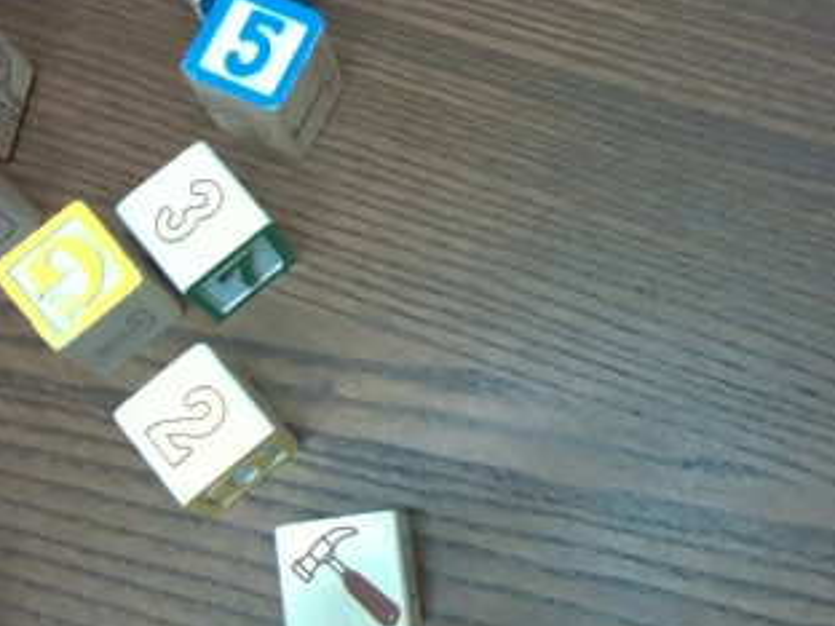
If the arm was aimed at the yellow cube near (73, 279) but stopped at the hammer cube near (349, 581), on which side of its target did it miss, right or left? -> right
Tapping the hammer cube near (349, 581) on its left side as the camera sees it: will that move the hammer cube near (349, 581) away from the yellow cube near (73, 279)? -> yes
